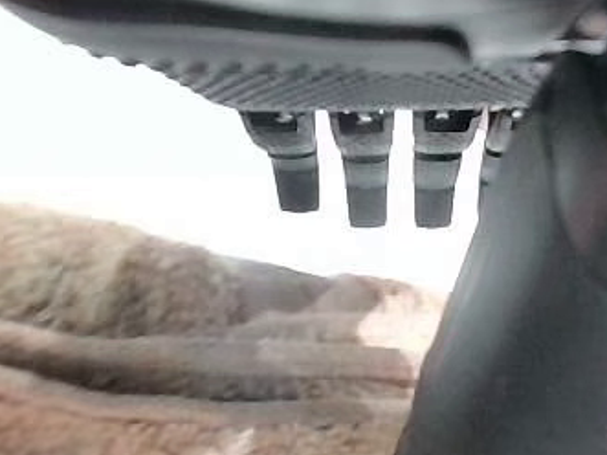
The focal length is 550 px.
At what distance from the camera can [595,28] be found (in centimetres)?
5.0

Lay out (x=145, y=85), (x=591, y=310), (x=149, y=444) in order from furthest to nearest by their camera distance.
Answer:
(x=145, y=85) > (x=149, y=444) > (x=591, y=310)

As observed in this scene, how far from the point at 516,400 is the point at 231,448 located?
75 mm

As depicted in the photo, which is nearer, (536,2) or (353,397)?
(536,2)

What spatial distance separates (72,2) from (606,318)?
59 millimetres

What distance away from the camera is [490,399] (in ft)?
0.188

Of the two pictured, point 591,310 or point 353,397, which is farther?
point 353,397

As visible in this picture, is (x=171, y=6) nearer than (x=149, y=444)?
Yes

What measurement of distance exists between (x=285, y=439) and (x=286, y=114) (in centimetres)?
6.8

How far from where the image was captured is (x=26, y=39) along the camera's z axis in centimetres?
21.6

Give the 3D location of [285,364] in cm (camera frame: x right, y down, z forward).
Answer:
(-0.4, 3.1, 12.7)

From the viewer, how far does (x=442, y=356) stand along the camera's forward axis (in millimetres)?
67

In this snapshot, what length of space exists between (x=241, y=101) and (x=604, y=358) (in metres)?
0.067

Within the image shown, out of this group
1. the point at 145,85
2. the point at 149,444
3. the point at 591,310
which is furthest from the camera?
the point at 145,85

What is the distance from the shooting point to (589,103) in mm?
46

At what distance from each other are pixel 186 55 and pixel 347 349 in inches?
3.31

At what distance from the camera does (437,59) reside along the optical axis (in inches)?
2.46

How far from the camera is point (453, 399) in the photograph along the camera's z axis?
0.207 ft

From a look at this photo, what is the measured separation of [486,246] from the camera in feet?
0.191

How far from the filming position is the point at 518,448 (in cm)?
5.6

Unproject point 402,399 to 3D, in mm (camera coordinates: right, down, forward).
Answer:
(23, 40, 125)

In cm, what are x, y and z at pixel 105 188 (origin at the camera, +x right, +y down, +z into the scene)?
(-6.5, -1.3, 20.4)
